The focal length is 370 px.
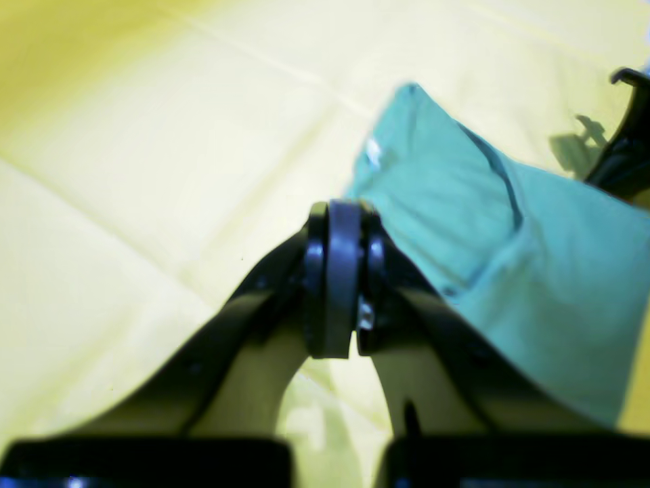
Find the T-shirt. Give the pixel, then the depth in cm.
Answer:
(506, 258), 27.0 cm

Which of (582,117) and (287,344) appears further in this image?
(582,117)

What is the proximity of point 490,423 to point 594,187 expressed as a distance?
330 mm

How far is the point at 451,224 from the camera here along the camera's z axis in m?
0.28

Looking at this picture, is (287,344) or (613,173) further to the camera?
(613,173)

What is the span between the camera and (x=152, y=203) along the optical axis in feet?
0.92

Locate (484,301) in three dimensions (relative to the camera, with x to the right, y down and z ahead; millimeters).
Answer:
(113, 41, 257)

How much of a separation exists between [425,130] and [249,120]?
0.15 meters

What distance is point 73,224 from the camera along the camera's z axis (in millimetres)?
268

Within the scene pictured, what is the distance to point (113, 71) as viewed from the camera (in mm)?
334

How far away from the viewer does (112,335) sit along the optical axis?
23.7 centimetres

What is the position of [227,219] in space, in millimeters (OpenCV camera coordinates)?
(-72, -18, 277)

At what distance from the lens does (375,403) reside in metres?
0.23

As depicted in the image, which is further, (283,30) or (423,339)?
(283,30)

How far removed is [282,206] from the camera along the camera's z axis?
11.22 inches

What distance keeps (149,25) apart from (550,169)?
1.311 ft

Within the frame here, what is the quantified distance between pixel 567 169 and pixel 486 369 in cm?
33.1

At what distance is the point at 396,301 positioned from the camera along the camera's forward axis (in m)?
0.08
